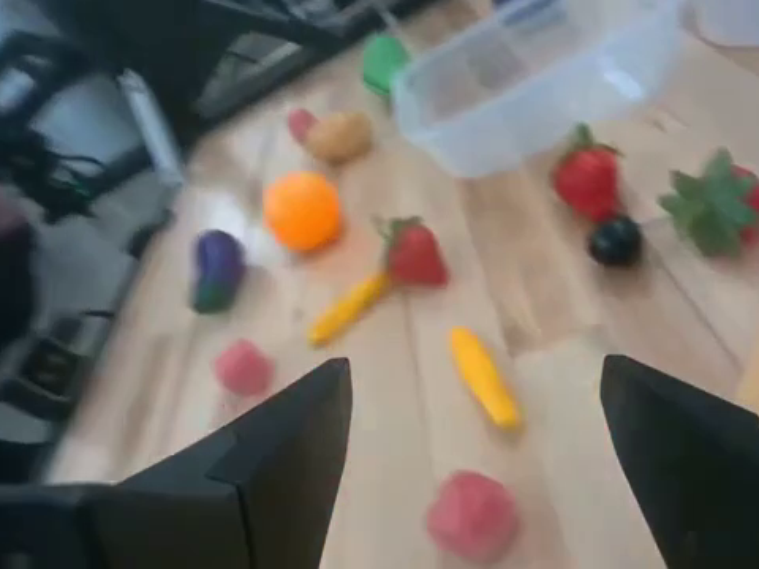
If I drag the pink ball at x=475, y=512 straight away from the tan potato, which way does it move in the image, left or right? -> right
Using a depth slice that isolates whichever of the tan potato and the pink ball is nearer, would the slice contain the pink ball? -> yes
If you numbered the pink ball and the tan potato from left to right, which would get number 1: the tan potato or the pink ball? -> the tan potato
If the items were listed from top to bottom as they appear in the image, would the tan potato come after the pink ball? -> no
